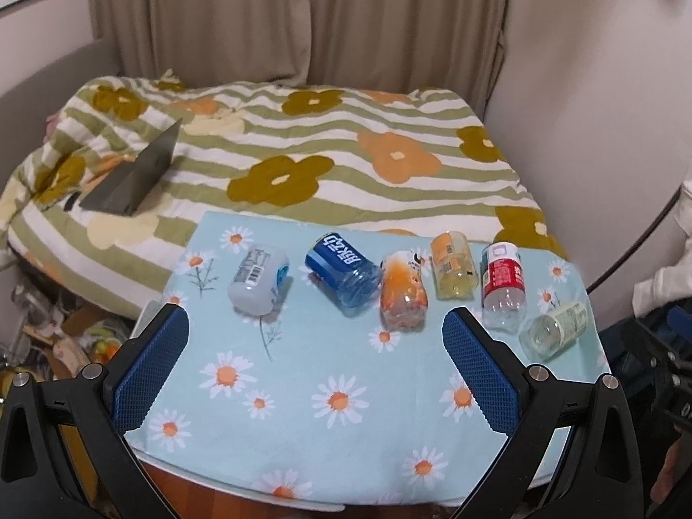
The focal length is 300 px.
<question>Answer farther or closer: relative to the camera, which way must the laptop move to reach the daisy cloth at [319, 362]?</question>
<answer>closer</answer>
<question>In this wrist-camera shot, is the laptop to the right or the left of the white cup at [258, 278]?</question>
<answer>left</answer>
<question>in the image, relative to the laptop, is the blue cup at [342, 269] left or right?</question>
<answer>right</answer>
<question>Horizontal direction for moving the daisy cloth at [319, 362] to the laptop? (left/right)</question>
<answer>left</answer>
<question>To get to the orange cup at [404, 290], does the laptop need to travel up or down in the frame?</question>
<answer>down</answer>
